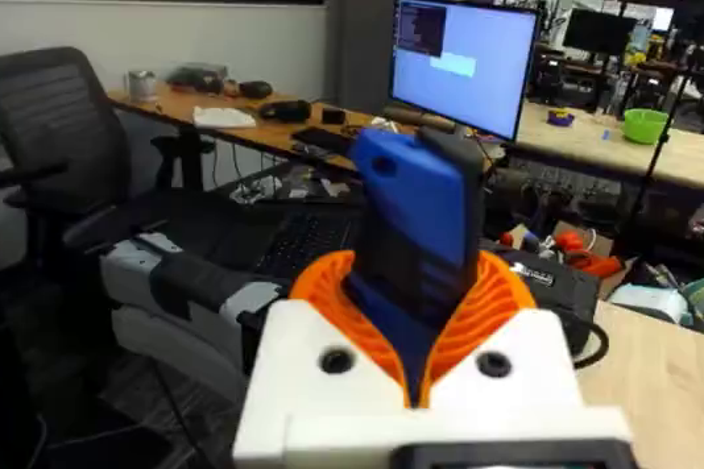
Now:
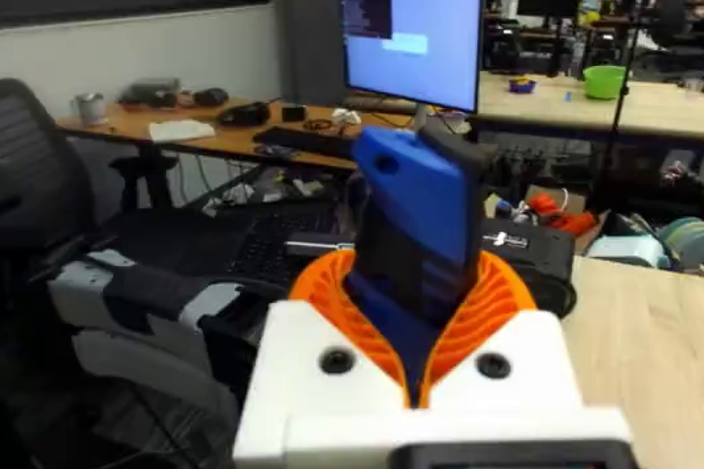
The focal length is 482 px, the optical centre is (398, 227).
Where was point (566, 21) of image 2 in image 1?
[612, 59]
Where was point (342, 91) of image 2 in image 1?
[384, 101]
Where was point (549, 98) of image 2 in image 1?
[586, 134]
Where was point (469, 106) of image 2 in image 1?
[509, 134]
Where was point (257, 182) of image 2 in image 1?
[287, 177]
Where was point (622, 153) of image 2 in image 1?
[653, 199]
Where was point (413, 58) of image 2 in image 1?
[458, 79]
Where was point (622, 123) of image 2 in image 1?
[657, 169]
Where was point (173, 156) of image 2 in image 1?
[210, 141]
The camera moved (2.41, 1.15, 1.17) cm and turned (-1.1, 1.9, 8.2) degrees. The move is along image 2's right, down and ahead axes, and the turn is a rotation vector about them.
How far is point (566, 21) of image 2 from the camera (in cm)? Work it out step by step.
Same point in image 1: (612, 59)
Lens distortion: small
With the camera's turn undone = (612, 59) rotated by (1.1, -1.9, -8.2) degrees = (568, 23)
Shift in x = 568 - 566 = 2 px, too small to triangulate
Depth ~ 471.9 cm
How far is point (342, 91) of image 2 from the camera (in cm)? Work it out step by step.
Same point in image 1: (384, 101)
Lens distortion: small
With the camera's turn undone = (384, 101) rotated by (1.1, -1.9, -8.2) degrees = (349, 95)
Shift in x = 349 - 342 = 7 px, too small to triangulate
Depth ~ 306.5 cm
